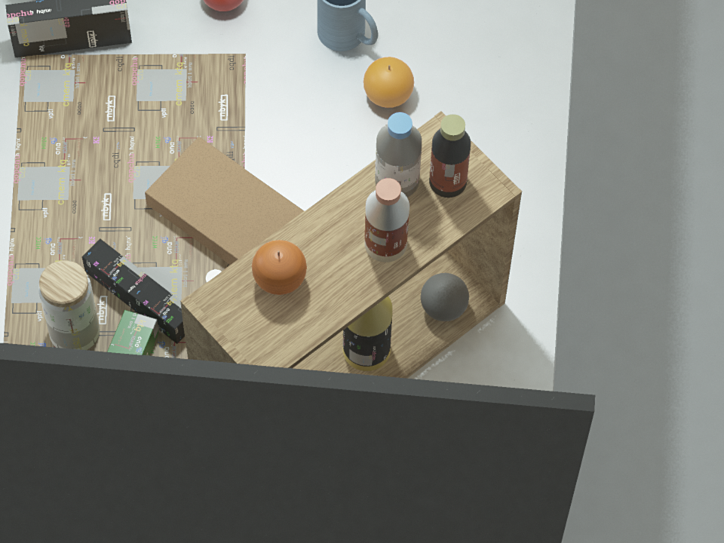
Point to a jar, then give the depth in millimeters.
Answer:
(69, 305), 2980 millimeters

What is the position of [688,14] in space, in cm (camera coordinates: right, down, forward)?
(59.4, -46.7, 413.6)

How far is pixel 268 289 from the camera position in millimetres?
2767

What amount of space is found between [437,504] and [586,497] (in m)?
0.987

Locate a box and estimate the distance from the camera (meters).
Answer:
[66,26], 3.277 meters

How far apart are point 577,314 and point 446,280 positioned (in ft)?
2.665

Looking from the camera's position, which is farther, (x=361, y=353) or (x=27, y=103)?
(x=27, y=103)

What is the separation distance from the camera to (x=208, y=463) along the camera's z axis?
2703 millimetres

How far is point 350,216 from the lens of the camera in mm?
2853

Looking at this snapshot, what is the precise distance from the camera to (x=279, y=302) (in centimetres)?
279.6

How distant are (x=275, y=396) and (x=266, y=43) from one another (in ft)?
3.142

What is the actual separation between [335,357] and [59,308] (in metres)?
0.385

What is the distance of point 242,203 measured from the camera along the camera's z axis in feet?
10.424

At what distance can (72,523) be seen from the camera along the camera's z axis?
9.594ft

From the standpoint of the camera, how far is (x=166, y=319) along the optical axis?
10.105 ft

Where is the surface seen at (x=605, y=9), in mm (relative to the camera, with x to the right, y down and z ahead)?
(443, -477, 4139)

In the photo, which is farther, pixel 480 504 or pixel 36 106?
pixel 36 106

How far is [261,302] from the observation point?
2796 mm
